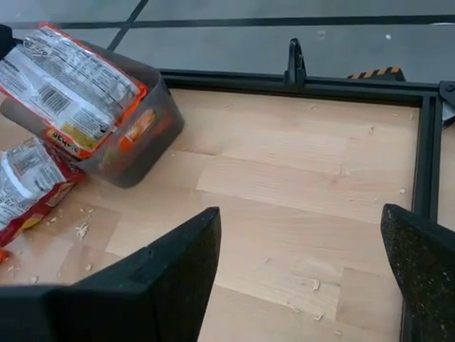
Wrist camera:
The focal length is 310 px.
From the jaws, how far left or right is the packet near (32, 179) (millimeters)? A rough figure will do.
=> 305 millimeters left
How far must you still advance to be level with the packet near (32, 179) (millimeters)? A rough figure will do.
=> 249 millimeters
